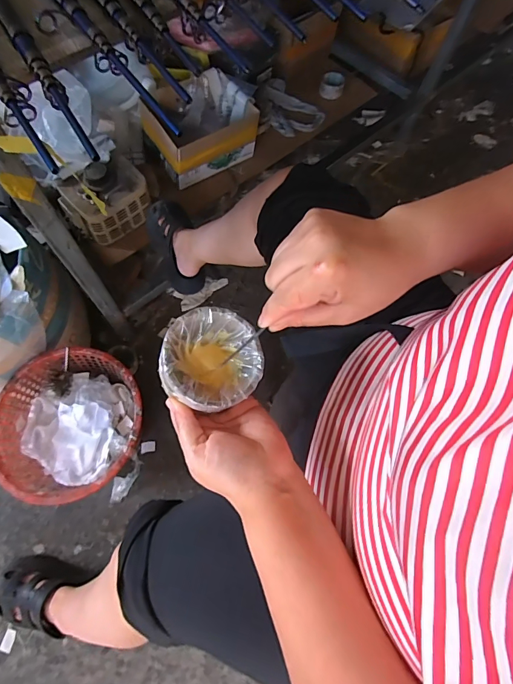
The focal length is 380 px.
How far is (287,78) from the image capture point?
3.850ft

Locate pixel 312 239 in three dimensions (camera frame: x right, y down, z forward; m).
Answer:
(0.034, -0.066, 0.231)

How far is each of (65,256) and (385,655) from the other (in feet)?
2.036

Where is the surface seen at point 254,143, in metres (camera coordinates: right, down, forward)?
(-0.007, -0.597, 1.057)

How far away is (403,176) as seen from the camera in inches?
50.32

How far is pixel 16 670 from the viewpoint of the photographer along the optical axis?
0.834 meters

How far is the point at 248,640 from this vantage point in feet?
1.519

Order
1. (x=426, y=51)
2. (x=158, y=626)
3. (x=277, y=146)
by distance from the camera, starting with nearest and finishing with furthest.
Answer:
(x=158, y=626), (x=277, y=146), (x=426, y=51)

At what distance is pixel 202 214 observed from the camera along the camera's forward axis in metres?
1.141

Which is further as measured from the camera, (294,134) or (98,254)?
(294,134)

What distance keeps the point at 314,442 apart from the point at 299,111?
1176mm

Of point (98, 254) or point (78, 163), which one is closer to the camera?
point (78, 163)

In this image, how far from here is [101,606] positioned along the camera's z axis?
646 mm

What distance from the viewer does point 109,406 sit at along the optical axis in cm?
80.4

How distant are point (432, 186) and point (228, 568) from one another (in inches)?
50.83

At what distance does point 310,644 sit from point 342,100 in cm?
140.7

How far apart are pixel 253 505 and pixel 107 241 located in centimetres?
87.7

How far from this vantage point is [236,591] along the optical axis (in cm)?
49.9

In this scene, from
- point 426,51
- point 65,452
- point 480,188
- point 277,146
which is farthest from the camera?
point 426,51

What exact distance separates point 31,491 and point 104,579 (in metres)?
0.199

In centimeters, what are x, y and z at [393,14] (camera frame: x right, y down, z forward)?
(43.2, -103.4, 108.7)

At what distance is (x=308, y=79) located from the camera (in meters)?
1.187
